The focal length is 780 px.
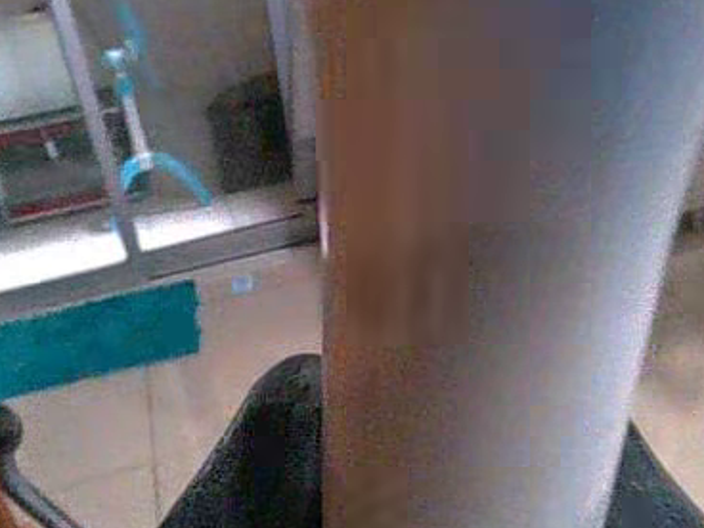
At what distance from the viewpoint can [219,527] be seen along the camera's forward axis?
6.1 cm

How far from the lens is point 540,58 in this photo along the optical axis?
0.049 metres

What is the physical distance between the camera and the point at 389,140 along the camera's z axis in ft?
0.182

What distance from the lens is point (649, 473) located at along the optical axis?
64 millimetres

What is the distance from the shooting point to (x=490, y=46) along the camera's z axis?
0.162ft

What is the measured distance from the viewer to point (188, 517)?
0.064 m

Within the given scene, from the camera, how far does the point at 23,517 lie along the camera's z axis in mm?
1148
